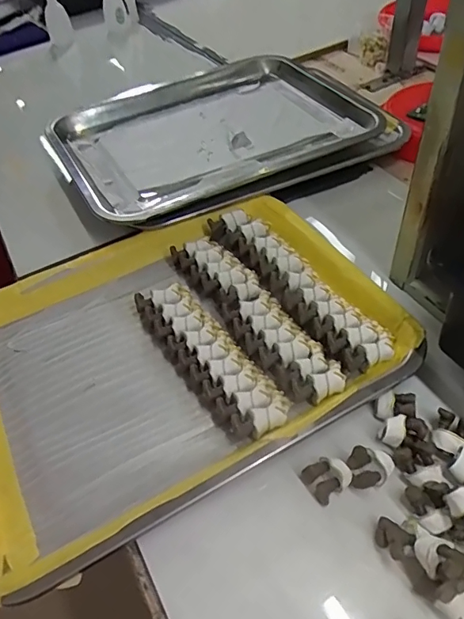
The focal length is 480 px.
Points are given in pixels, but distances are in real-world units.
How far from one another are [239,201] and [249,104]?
21.5cm

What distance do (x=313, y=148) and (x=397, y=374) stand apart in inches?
12.17

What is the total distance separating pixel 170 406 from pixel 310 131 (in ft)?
1.264

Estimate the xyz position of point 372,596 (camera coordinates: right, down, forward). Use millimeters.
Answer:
(81, 165, 278)

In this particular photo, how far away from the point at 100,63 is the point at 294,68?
521 millimetres

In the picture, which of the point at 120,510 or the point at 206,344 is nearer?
the point at 120,510

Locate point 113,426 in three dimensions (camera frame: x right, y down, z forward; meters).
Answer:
(-0.087, 0.085, 0.354)

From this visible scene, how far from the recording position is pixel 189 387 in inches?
14.73

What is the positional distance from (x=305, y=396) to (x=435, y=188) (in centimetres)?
17.6

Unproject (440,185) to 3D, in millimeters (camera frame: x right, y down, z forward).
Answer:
(150, -89, 347)

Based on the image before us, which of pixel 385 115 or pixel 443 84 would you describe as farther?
pixel 385 115

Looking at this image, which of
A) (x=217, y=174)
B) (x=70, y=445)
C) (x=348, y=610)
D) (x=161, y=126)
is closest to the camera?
(x=348, y=610)

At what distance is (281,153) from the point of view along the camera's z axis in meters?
0.550

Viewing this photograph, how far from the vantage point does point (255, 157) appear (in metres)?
0.546

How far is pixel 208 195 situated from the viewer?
488mm

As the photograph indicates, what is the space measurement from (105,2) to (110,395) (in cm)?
84.2

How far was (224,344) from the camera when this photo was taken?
0.382 metres

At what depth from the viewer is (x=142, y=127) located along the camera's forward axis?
0.611 m

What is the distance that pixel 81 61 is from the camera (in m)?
0.945

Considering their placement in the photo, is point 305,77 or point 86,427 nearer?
point 86,427

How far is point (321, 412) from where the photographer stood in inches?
13.09

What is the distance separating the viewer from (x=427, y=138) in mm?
327

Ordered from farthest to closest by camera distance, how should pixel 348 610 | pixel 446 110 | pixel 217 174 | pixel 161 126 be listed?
pixel 161 126, pixel 217 174, pixel 446 110, pixel 348 610
